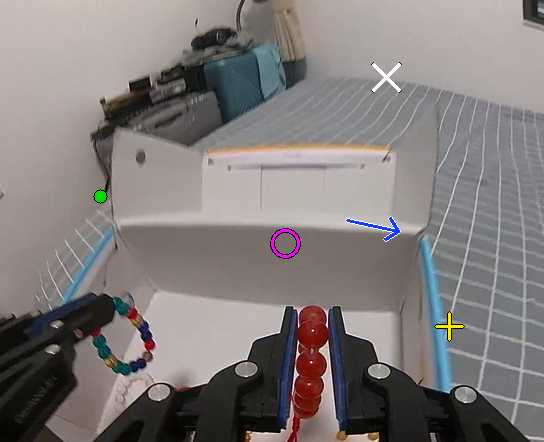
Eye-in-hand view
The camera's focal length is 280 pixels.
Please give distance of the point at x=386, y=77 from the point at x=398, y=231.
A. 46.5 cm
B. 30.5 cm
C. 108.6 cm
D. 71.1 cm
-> C.
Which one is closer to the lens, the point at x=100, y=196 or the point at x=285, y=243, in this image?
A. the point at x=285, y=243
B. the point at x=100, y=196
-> A.
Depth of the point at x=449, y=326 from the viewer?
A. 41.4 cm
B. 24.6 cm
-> B.
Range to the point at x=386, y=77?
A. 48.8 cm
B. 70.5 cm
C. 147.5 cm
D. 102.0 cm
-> D.
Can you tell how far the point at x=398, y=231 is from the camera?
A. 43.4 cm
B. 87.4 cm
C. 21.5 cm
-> C.
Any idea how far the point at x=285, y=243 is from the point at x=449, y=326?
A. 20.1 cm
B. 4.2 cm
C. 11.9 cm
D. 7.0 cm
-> A.
